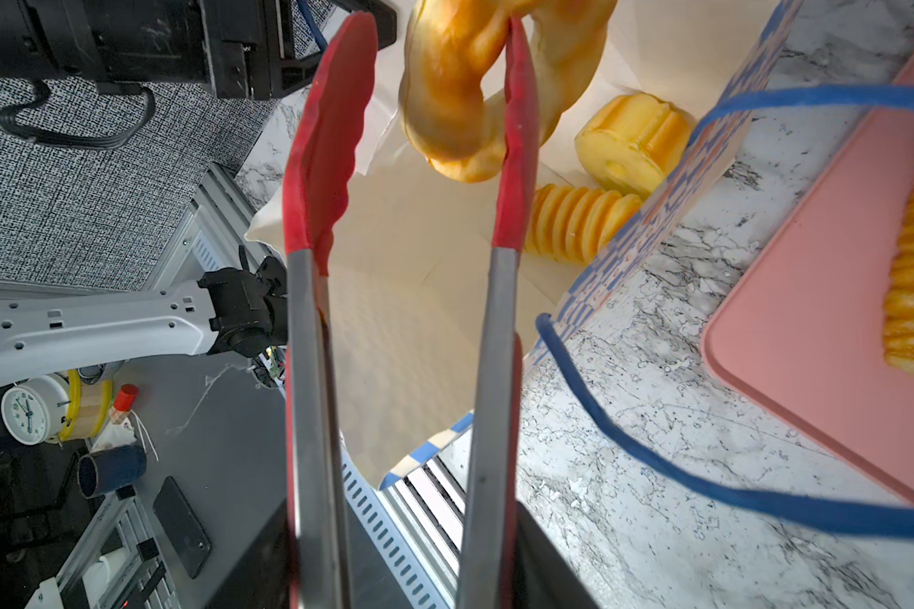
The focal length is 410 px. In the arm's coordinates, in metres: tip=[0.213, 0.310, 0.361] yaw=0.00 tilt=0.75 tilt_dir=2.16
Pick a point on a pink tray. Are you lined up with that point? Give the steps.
Pink tray: at (792, 337)
Where the gripper would land if lowered straight down: (399, 523)
Error right in the image ~ 0.177 m
Error up in the image ~ 0.047 m
Image right, in the arm's axes = (cos(yaw), sin(yaw)) = (cos(0.00), sin(0.00)) = (1.000, 0.000)
Image up, in the arm's axes = (-sin(yaw), cos(yaw)) = (0.000, 1.000)
Move = error right * image right + error up * image up = 0.177 * (1.000, 0.000) + 0.047 * (0.000, 1.000) = (0.177, 0.047) m
Target = tip + move = (0.213, 0.310) + (0.177, 0.047) = (0.390, 0.357) m
Length of the move = sqrt(0.177**2 + 0.047**2) = 0.183 m
Lined up (within 0.02 m)? 0.183 >= 0.02, so no
